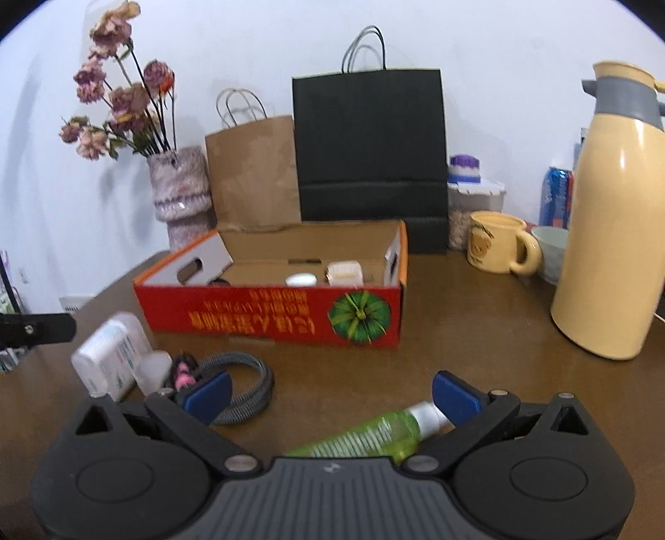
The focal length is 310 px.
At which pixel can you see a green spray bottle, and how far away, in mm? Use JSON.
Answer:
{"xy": [374, 435], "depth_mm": 179}

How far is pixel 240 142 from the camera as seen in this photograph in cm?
53.7

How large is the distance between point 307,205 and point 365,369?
342mm

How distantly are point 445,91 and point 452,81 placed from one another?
2.9cm

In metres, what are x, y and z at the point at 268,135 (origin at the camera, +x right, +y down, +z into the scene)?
(-0.124, -0.314, 0.520)

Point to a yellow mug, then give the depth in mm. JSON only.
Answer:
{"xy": [496, 243], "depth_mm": 412}

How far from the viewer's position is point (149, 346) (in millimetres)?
295

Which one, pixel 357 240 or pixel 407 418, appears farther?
pixel 357 240

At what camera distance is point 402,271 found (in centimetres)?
28.7

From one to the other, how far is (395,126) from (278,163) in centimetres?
23.0

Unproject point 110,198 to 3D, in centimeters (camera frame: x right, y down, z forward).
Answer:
(-65.5, -29.9, 69.8)

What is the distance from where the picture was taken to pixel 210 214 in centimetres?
62.8

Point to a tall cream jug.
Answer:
(611, 232)

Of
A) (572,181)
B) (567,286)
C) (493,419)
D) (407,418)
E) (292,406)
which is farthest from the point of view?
(572,181)

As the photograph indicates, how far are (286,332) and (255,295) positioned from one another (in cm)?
5.1

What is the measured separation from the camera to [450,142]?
52.5 centimetres

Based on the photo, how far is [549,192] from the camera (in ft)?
1.613

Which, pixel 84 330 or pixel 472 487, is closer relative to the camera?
pixel 472 487

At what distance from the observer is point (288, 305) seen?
0.296m

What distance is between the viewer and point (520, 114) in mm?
459
